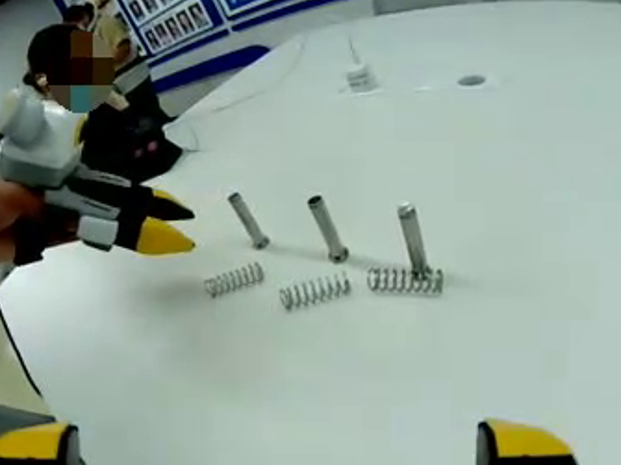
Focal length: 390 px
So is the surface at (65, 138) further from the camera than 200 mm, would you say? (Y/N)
Y
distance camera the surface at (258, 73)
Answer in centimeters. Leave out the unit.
91.8
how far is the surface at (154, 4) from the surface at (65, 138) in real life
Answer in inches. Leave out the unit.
133.9
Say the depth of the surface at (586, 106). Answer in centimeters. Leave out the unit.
34.2
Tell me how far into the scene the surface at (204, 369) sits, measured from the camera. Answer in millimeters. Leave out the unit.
266
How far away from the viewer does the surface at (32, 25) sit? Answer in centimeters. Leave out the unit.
328.6
